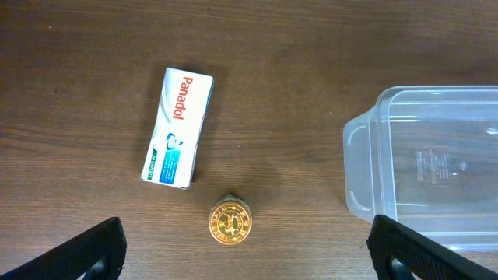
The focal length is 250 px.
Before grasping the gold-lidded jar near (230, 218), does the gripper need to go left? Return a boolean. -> true
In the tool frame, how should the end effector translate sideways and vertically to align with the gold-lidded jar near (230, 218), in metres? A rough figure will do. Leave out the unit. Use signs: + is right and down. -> (-0.02, 0.09)
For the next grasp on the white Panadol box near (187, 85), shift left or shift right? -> left
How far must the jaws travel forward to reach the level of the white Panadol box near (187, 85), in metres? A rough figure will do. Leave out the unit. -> 0.19
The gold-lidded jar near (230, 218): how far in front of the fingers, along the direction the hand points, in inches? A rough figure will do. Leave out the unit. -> 4
